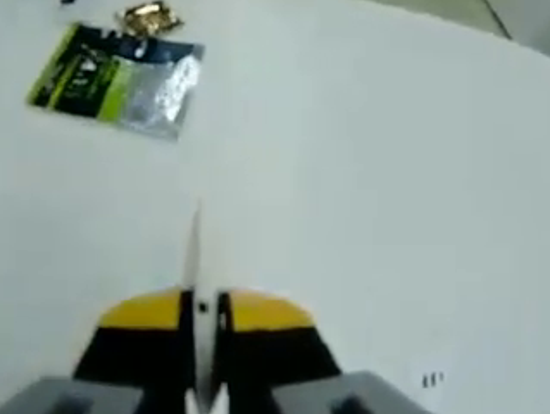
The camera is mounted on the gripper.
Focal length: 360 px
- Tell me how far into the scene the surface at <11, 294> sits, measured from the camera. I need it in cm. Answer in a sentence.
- Its depth is about 22.7 cm.
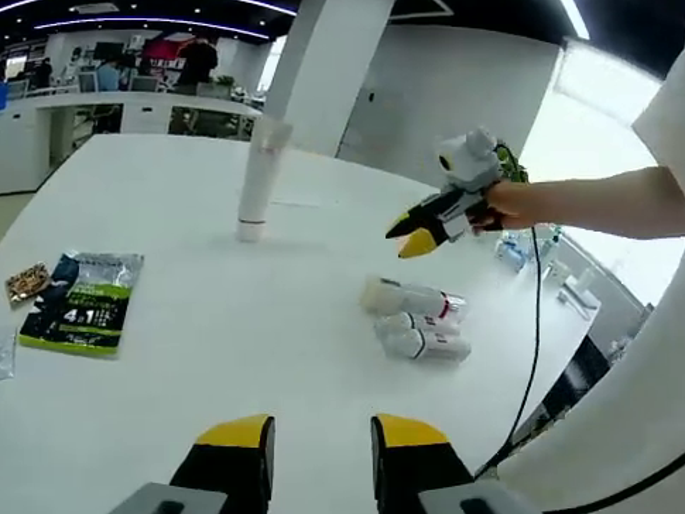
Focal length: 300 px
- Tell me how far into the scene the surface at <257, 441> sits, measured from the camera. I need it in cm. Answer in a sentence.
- Its depth is about 7.9 cm.
